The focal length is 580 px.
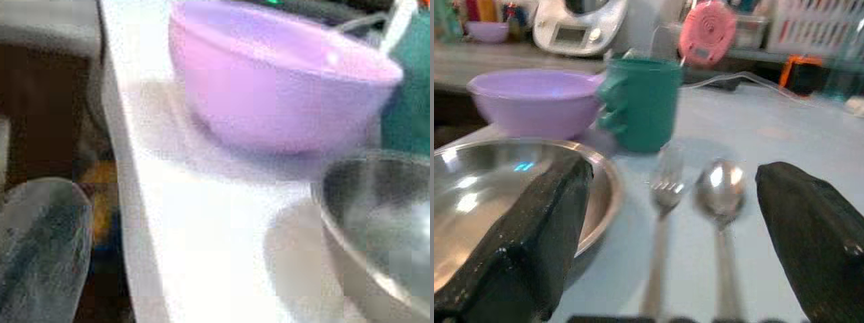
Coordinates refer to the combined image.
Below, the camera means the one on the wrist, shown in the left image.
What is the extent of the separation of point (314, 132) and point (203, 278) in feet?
0.393

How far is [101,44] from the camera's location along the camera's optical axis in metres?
0.488

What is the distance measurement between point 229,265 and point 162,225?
37 mm

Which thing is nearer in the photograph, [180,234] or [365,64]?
[180,234]

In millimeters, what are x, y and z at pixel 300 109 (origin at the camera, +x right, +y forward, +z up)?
(44, 297, 26)

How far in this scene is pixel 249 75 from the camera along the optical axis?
0.292m

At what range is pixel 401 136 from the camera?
1.205 ft

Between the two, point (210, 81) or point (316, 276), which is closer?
point (316, 276)

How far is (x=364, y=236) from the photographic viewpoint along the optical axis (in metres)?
0.271

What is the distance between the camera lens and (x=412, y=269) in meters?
0.259

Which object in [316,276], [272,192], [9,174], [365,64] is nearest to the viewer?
[316,276]

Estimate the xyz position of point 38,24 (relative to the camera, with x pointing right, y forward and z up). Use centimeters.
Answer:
(-14.0, 47.0, 10.9)

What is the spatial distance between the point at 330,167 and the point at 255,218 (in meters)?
0.042

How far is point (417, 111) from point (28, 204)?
31.0 centimetres

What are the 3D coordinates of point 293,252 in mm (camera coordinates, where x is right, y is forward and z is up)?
(35, 252, -40)

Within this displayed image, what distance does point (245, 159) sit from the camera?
32.8 centimetres

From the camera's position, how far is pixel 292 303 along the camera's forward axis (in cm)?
22.0

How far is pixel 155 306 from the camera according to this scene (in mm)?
220

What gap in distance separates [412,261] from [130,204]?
14.1 cm

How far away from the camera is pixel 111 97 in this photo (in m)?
0.421

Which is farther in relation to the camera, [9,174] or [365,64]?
[9,174]

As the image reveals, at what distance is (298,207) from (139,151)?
0.300ft

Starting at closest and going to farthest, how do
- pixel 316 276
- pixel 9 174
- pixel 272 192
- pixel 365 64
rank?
1. pixel 316 276
2. pixel 272 192
3. pixel 365 64
4. pixel 9 174
